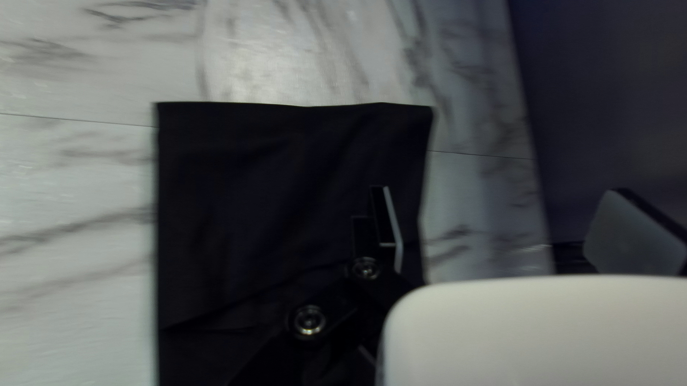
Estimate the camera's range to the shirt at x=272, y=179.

12.4 inches

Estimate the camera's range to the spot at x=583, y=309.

2.9 inches

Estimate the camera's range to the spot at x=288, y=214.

12.6 inches

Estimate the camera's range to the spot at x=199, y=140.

11.7 inches

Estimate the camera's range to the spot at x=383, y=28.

17.7 inches

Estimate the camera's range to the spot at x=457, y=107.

19.2 inches

